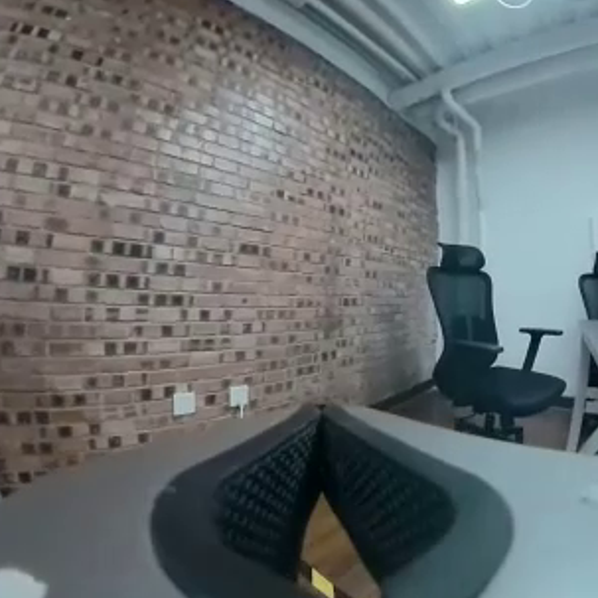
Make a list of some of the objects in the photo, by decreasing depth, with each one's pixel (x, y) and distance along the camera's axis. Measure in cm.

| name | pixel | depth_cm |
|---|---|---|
| black office chair | [466, 375] | 133.6 |
| white wall outlet | [182, 401] | 110.4 |

